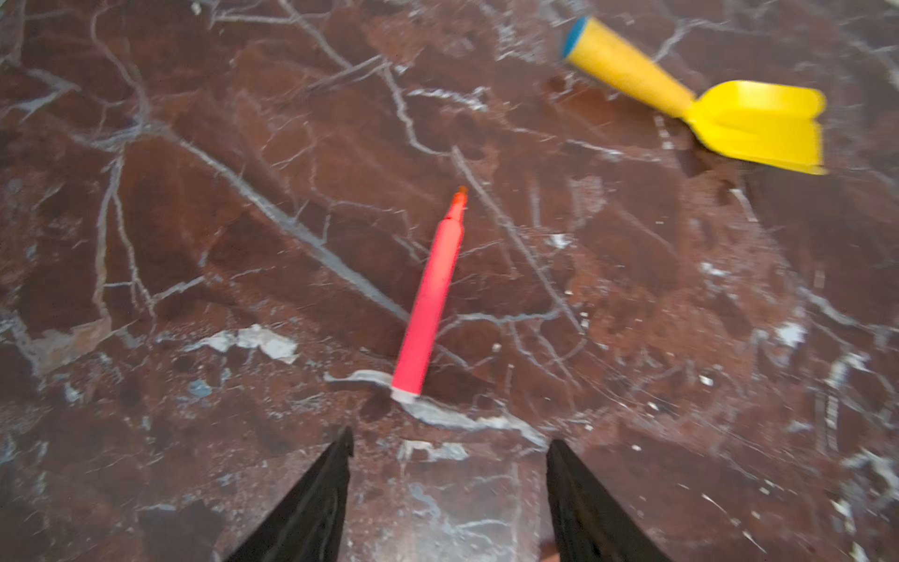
**Horizontal alignment with the end orange pen at x=416, y=348 requires moving which way, left or right? Tell me briefly.**
Pretty sure it's left.

**Ignoring left-right and up-down, how far ahead of the fingers along the tool axis is the end orange pen at x=416, y=348? Tell me briefly.**
Close to 7.4 centimeters.

